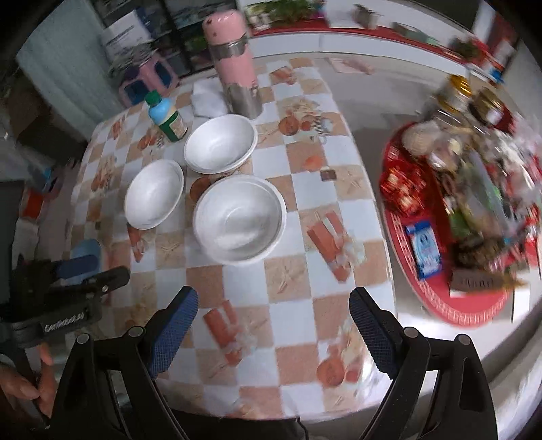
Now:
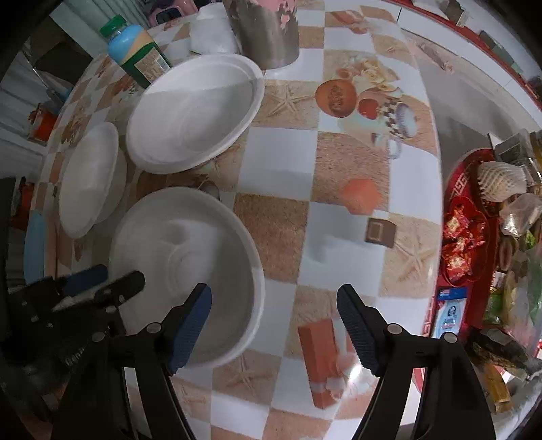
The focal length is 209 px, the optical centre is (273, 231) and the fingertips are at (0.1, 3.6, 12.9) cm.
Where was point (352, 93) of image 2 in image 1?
[296, 121]
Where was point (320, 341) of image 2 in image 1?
[321, 234]
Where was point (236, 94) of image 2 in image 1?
[238, 136]
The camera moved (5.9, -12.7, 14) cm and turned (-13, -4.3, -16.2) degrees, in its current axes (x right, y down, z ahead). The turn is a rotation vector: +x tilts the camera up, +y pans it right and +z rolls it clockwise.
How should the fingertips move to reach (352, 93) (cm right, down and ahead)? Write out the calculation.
Match in image 1: (296, 121)
Lens distortion: too large to triangulate
Estimated depth ~ 16.1 cm
Right of the camera ~ 7.8 cm
Down from the camera ~ -13.5 cm
Offset = (right, down, depth) - fingertips = (7.8, -13.5, 16.1) - (0.1, 3.6, 12.9) = (7.7, -17.1, 3.2) cm
Is that point where the fingertips would close? no
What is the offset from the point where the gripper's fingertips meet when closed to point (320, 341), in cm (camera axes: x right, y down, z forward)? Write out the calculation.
Match in image 1: (321, 234)
Lens distortion: too large to triangulate
Estimated depth ~ 14.9 cm
Right of the camera ~ 3.8 cm
Down from the camera ~ 8.9 cm
Offset = (right, down, depth) - fingertips = (3.8, 8.9, 14.9) - (0.1, 3.6, 12.9) = (3.7, 5.3, 2.0) cm
Is that point where the fingertips would close? no
